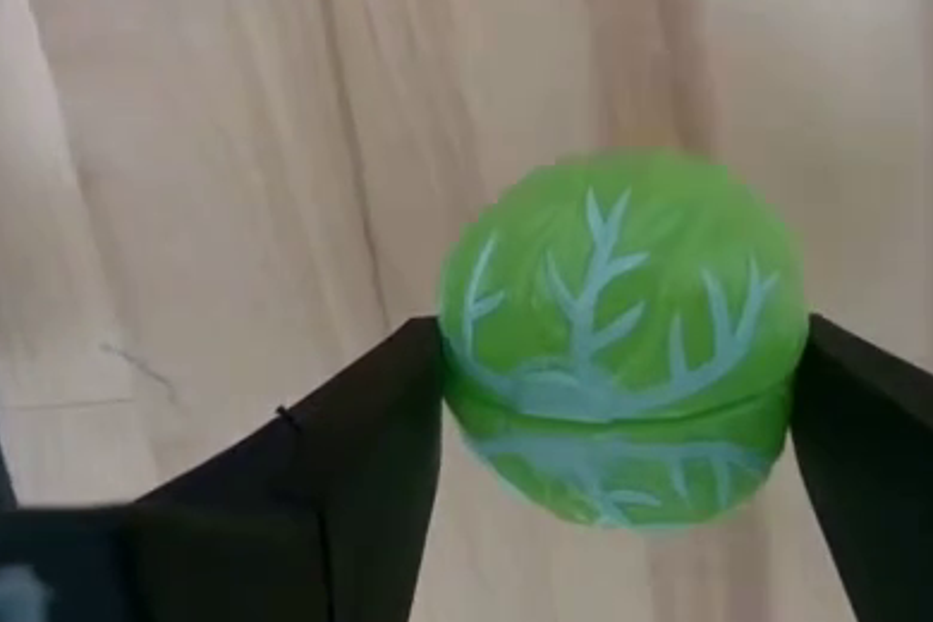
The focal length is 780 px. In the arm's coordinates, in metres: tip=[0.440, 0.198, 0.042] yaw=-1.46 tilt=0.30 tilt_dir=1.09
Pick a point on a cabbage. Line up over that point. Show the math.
Cabbage: pixel (623, 333)
Going straight down, the gripper lands at: (612, 349)
Offset right in the image ≈ 0.003 m
Offset up in the image ≈ 0.008 m
Image right, in the arm's axes = (cos(yaw), sin(yaw)) = (cos(-1.46), sin(-1.46)) = (0.111, -0.994)
Image up, in the arm's axes = (-sin(yaw), cos(yaw)) = (0.994, 0.111)
Move = offset right × image right + offset up × image up = 0.003 × (0.111, -0.994) + 0.008 × (0.994, 0.111) = (0.008, -0.002) m
Goal = tip + move = (0.440, 0.198) + (0.008, -0.002) = (0.448, 0.196) m
Distance to move = √(0.008² + (-0.002)²) = 0.008 m
Lined up before the move (within 0.02 m)? 0.008 < 0.02, so yes
